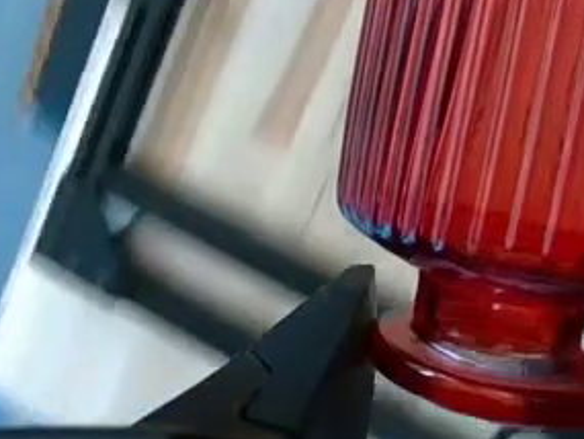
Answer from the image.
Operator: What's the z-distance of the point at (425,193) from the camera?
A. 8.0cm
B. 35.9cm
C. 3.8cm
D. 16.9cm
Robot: A
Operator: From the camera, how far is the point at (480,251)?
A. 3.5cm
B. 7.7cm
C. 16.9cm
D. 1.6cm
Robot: B
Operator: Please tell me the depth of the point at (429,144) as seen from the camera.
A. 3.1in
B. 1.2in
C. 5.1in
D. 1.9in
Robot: A
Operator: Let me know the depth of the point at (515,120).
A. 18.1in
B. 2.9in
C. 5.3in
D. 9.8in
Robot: B
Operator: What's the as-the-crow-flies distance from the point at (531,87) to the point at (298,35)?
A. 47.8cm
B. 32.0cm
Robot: B
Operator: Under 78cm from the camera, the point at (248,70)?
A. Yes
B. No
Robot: A
